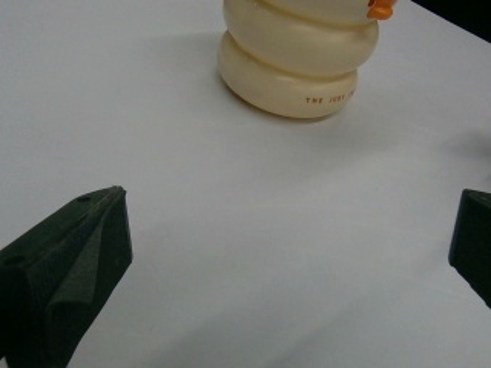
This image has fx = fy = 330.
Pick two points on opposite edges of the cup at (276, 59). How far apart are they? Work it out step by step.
Physical span: about 9.5 cm
Opposite edges: (218, 59), (367, 59)
Apparent span = 367 - 218 = 149 px
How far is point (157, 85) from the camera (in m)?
0.222
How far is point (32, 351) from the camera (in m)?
0.058
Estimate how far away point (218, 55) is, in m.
0.223
